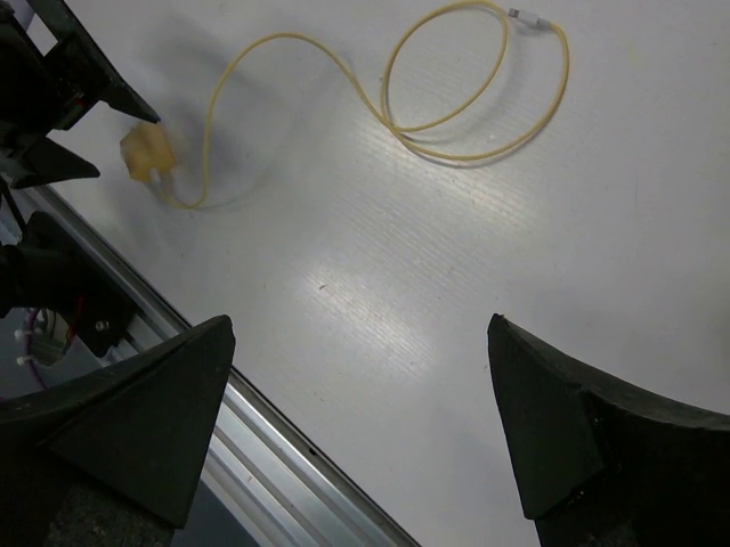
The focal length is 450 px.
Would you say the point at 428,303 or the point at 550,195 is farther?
the point at 428,303

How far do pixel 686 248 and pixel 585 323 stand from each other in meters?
0.076

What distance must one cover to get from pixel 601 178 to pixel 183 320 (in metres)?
0.385

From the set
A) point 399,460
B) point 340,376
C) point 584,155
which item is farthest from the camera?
point 340,376

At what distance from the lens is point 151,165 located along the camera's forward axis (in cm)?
43.7

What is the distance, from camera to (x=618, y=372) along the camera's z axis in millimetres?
289

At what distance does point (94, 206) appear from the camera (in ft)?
1.619

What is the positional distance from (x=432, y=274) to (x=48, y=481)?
29.1 cm

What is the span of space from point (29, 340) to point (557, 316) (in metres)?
0.556

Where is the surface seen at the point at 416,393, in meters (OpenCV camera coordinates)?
(0.032, 0.093, 0.338)

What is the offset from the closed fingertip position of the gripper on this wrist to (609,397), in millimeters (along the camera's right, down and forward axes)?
(48, 4, -69)

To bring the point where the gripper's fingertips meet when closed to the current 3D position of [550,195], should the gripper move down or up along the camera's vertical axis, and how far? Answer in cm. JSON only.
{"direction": "up", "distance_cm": 7.1}

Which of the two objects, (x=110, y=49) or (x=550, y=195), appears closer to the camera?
(x=550, y=195)

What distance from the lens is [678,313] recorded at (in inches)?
10.98

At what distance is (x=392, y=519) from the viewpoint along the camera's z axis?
0.341m

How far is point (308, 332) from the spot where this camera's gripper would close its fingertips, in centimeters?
23.6

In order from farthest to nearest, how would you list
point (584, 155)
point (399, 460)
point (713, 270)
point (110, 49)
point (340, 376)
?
point (110, 49) → point (340, 376) → point (399, 460) → point (584, 155) → point (713, 270)

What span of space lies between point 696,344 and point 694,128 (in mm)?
138

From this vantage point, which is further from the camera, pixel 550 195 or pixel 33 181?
pixel 33 181

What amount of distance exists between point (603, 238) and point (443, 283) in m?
0.114

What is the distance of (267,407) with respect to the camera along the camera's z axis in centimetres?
38.9

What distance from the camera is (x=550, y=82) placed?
12.59 inches

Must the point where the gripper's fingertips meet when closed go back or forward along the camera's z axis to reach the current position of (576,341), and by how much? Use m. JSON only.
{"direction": "forward", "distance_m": 0.150}

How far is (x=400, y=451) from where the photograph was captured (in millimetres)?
339

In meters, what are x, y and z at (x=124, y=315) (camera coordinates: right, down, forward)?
(-0.251, 0.045, 0.448)

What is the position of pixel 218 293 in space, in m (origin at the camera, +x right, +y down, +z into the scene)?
(-0.145, 0.021, 0.417)

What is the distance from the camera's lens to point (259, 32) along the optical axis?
1.396ft
